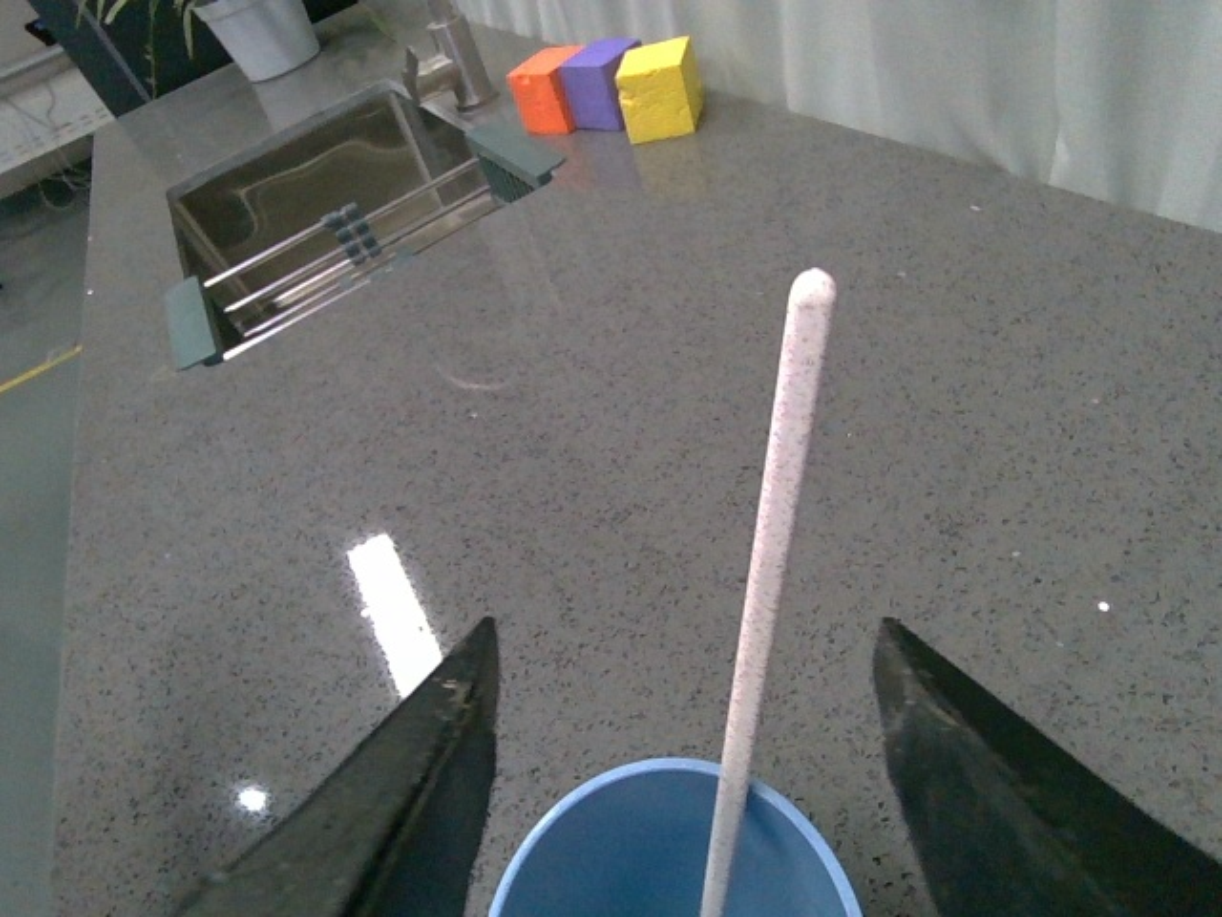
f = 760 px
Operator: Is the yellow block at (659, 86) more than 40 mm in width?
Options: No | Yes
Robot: Yes
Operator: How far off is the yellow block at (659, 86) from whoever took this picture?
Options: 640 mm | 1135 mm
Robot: 640 mm
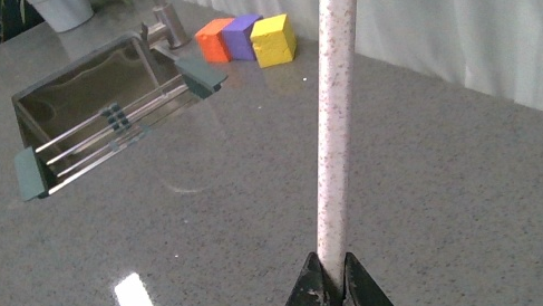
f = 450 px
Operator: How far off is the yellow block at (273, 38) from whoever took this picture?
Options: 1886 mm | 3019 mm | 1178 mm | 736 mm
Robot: 736 mm
